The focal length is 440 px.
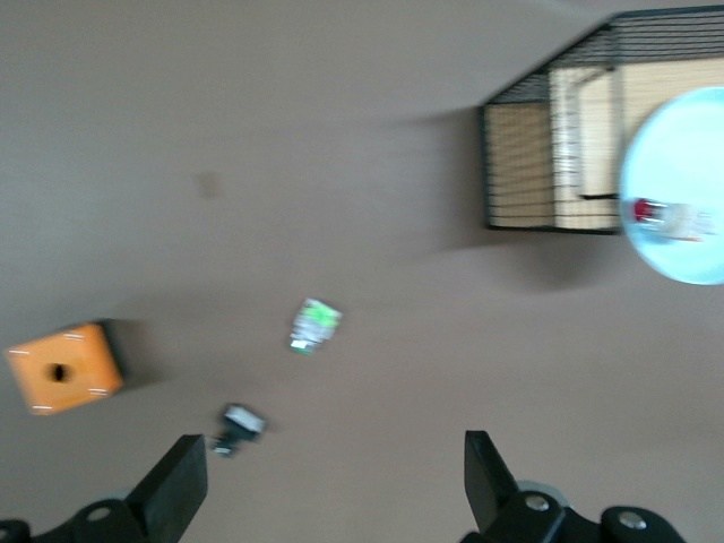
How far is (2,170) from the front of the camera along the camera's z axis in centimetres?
48.7

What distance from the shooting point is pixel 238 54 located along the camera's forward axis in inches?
19.90

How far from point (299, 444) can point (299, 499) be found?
0.080 meters

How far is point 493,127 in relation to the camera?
0.552 meters

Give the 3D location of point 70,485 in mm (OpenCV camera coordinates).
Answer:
(-367, 261, 542)

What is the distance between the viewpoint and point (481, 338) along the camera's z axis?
0.593m

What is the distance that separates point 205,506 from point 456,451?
0.344 metres

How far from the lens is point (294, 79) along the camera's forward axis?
20.37 inches

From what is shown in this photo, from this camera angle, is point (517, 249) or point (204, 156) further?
point (517, 249)

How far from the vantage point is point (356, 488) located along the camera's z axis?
23.46 inches

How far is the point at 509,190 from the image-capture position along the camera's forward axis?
0.543m

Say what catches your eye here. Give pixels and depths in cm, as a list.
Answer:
- red button (668,216): 39.6 cm
- plate (690,158): 42.2 cm

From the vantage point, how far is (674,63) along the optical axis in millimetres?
411

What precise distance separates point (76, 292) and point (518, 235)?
0.554 metres

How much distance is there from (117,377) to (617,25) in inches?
23.07

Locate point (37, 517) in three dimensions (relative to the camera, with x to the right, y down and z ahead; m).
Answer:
(-0.407, 0.299, 0.541)

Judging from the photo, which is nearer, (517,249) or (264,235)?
(264,235)

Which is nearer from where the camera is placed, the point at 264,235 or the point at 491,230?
the point at 264,235
